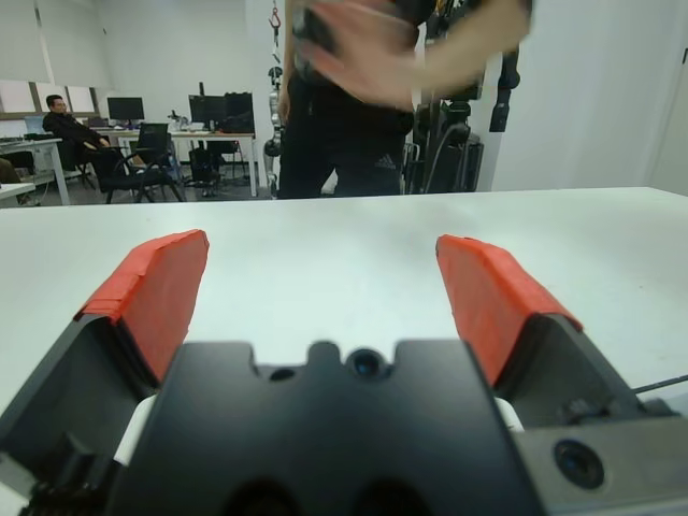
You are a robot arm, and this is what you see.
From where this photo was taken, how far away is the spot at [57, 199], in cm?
approx. 288.7 centimetres
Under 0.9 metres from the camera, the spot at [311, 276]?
yes
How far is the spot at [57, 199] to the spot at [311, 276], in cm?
approx. 354.1 centimetres
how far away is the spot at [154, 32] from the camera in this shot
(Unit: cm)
approx. 392.8 centimetres
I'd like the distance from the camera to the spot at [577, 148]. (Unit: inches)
approx. 107.6 inches
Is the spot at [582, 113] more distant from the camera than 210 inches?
no
